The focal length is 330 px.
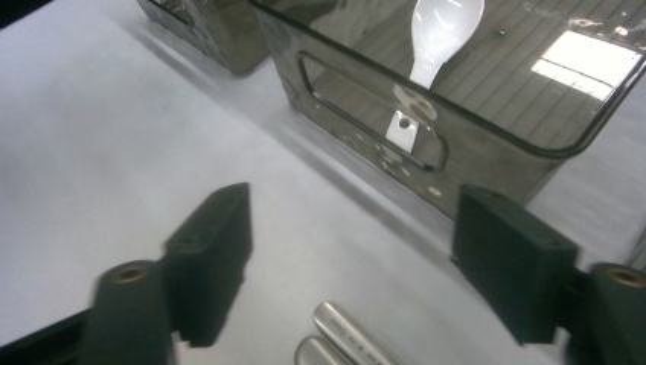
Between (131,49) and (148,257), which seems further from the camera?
(131,49)

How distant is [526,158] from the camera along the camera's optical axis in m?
0.10

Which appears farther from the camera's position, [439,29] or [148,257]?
[439,29]

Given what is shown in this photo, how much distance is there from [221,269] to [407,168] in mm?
110

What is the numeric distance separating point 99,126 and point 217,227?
8.92 inches

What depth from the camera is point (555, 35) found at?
21.2cm

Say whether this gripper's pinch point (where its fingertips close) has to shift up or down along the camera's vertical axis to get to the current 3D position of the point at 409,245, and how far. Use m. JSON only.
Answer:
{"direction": "down", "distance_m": 0.025}

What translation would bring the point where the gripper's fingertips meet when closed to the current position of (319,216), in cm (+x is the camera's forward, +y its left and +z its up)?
(6.7, 1.1, -1.2)

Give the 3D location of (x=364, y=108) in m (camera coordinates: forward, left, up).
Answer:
(0.205, -0.026, 0.046)

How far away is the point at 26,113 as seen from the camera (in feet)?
0.87

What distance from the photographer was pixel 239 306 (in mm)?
163

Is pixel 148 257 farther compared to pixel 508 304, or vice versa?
pixel 148 257

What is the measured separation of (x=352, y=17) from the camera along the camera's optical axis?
0.22 metres

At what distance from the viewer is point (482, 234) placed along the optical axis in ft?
0.28

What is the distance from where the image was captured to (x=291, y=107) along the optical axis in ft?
0.73

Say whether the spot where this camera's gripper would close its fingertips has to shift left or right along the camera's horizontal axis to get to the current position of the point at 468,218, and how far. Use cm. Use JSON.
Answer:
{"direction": "right", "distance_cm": 3.1}

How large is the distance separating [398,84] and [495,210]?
57mm

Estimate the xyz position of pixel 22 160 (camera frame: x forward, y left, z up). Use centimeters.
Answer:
(24.0, 21.9, 1.6)

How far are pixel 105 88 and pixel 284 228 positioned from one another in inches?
7.94

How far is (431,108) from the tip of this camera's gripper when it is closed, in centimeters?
4.2

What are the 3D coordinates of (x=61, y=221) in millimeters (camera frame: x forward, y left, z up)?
(207, 164, -24)

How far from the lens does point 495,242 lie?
7.9 cm

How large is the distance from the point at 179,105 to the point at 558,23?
265 mm

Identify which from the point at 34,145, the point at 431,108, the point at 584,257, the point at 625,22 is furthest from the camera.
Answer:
the point at 34,145

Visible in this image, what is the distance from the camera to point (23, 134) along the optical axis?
253 mm

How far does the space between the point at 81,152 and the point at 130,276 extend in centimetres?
22.1

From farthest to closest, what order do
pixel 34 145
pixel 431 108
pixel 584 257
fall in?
pixel 34 145
pixel 584 257
pixel 431 108
